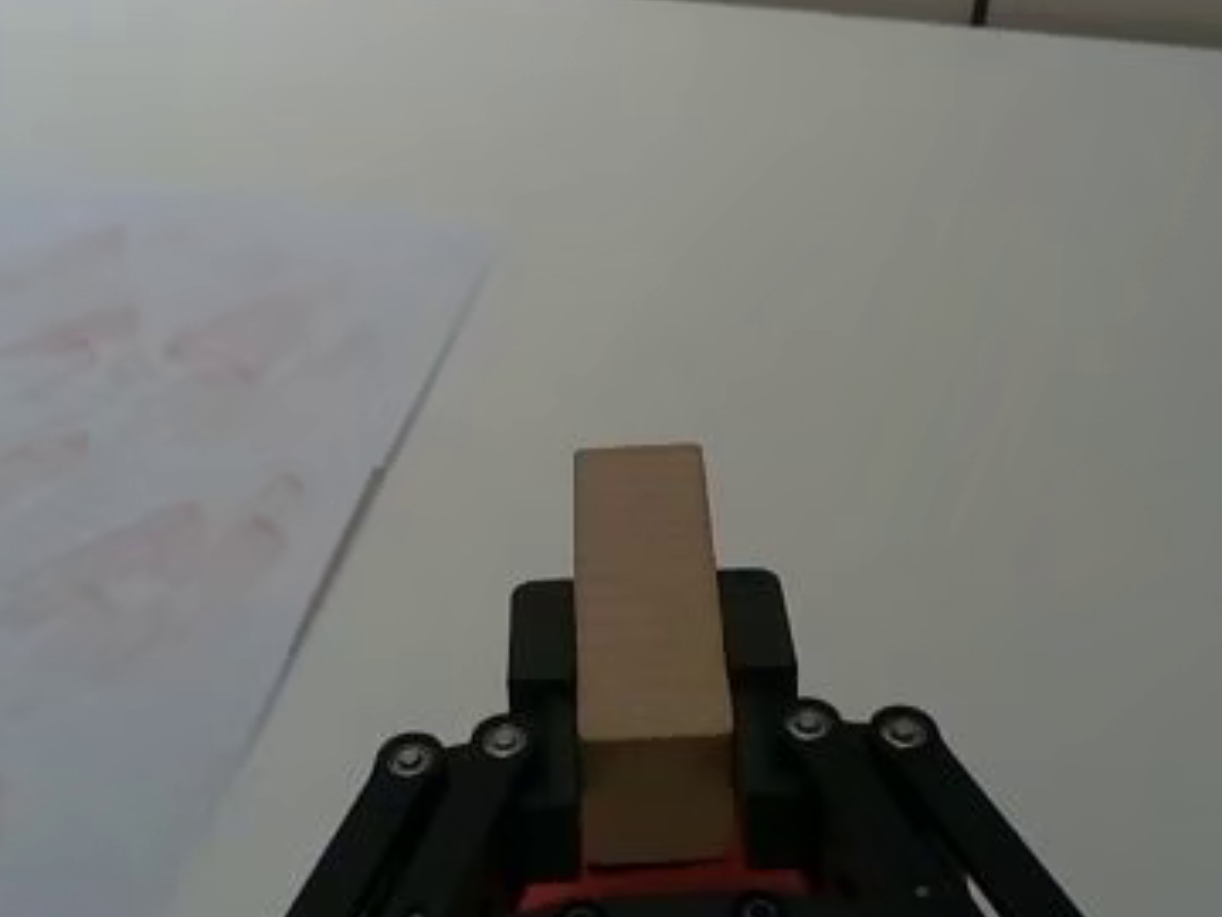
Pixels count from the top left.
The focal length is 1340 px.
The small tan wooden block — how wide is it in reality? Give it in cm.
1.8

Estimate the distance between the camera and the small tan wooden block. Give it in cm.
16.3

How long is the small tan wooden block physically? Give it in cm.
5.1

